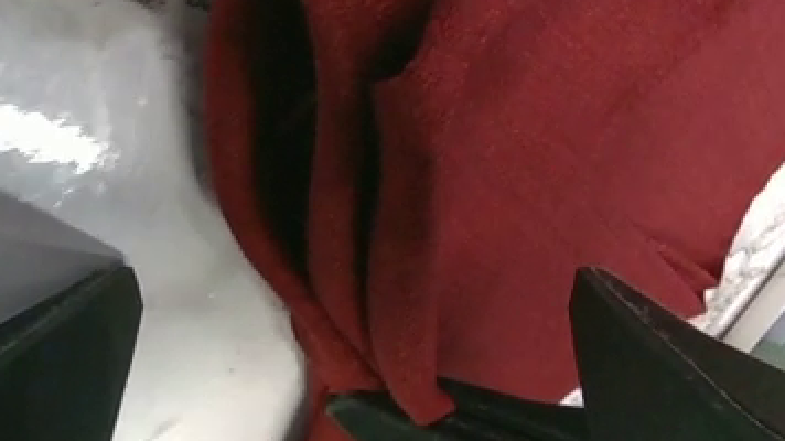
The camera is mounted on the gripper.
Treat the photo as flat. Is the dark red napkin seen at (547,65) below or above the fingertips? above
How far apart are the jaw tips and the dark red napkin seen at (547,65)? 3 inches
